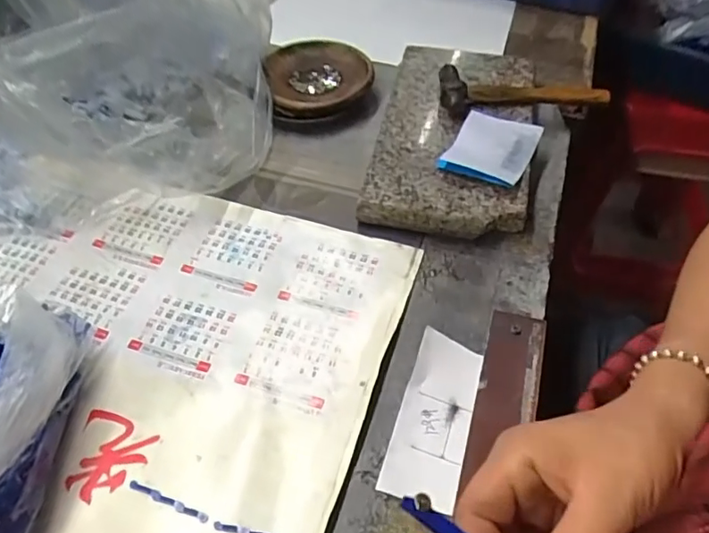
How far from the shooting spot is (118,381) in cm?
35.8

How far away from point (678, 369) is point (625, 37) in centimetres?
65.8

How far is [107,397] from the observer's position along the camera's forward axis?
349 millimetres

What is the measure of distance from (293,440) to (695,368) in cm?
22.7

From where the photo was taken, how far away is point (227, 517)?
0.302m

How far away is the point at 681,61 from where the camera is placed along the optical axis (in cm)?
75.7

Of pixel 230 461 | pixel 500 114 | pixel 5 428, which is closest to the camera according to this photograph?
pixel 5 428

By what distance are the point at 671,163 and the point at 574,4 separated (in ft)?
0.941

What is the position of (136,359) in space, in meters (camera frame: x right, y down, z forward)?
(-0.149, 0.064, 0.369)

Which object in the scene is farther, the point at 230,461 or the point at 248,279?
the point at 248,279

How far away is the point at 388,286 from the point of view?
1.310ft

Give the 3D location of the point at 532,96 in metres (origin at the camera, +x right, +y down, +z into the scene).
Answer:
(0.162, -0.155, 0.494)

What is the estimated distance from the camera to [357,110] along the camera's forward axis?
52.7cm

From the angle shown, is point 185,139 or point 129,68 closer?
point 185,139

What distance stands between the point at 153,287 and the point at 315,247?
0.127 meters

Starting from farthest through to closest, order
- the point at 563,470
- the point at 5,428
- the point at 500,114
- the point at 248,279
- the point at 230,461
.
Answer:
the point at 500,114 > the point at 248,279 > the point at 230,461 > the point at 5,428 > the point at 563,470

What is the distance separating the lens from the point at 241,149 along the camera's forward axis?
478 mm

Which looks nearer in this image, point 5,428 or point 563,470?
point 563,470

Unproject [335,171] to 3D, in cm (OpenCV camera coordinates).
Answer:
(-1.7, -8.6, 48.8)

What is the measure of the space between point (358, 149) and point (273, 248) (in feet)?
0.449

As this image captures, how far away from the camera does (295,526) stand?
298 mm

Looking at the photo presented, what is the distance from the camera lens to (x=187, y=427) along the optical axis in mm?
337

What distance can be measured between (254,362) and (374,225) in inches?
5.81
